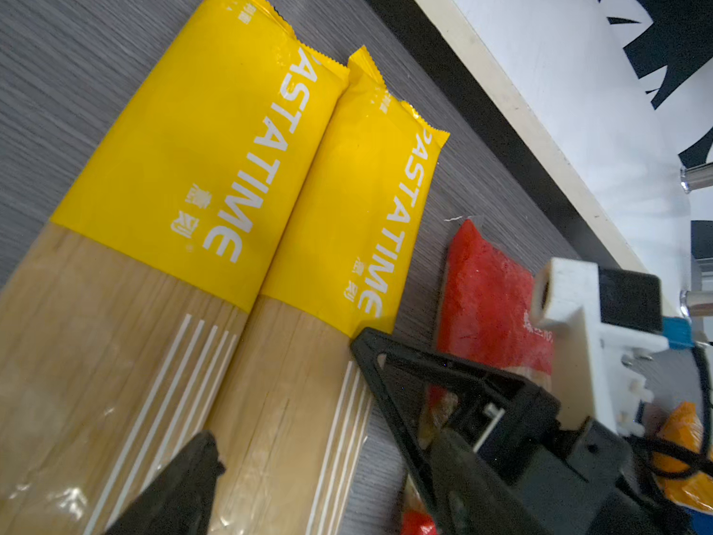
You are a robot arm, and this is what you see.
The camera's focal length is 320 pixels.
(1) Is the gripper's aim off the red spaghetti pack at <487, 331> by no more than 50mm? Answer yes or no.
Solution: No
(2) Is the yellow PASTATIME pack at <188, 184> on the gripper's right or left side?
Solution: Left
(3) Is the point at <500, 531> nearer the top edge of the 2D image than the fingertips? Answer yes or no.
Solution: No
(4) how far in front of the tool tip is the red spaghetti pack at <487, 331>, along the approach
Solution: 104mm
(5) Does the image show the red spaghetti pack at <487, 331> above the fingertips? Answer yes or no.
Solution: Yes
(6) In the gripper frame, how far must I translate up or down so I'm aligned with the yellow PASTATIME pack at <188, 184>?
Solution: 57mm up
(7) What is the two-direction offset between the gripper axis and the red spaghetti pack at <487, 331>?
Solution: 108mm right, 37mm down
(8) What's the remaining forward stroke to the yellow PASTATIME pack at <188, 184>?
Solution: 74mm
